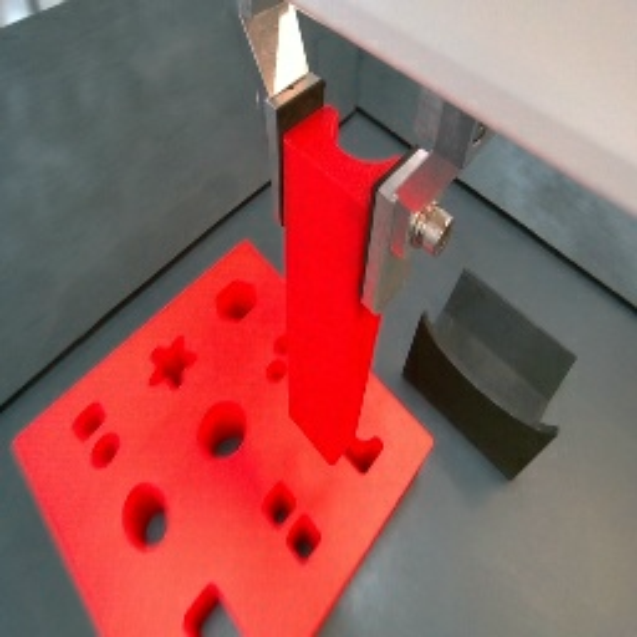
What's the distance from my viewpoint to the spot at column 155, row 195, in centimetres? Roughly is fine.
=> 41
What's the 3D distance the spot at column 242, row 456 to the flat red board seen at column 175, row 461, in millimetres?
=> 49
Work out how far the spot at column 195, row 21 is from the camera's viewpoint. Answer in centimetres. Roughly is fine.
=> 43
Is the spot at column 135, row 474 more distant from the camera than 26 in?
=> nope
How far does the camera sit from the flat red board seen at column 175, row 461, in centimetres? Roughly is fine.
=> 28
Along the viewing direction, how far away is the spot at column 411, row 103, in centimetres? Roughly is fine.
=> 51
